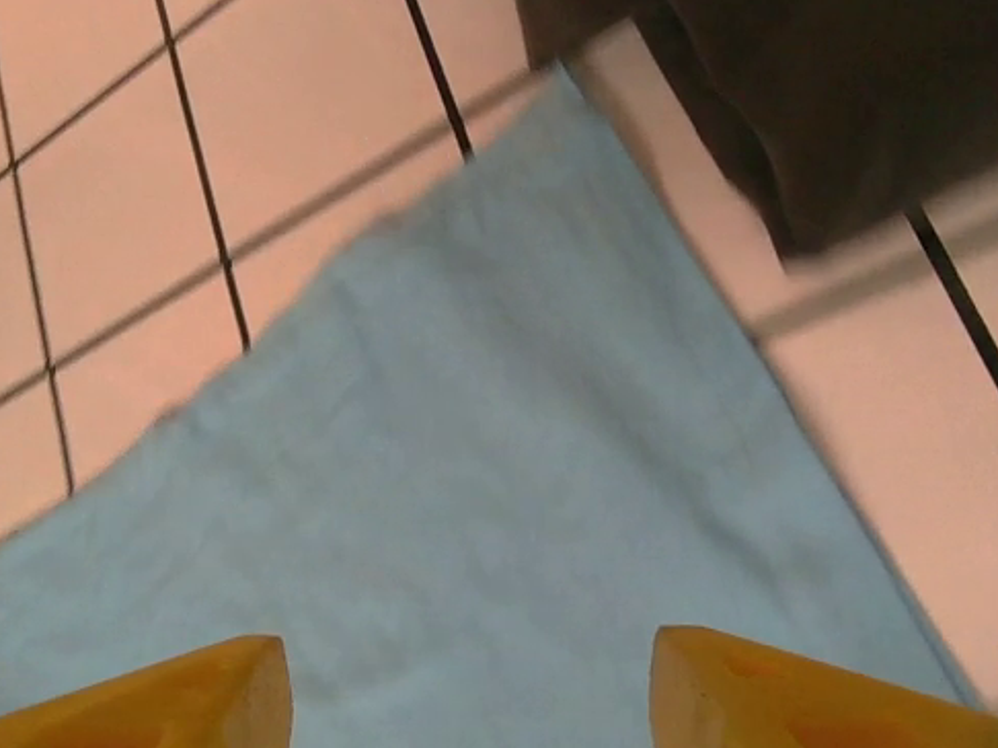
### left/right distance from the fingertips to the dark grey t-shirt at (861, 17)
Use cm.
right by 8.8

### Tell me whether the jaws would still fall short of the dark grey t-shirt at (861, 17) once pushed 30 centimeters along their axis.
nope

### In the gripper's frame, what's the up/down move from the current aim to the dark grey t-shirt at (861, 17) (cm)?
up by 6.4

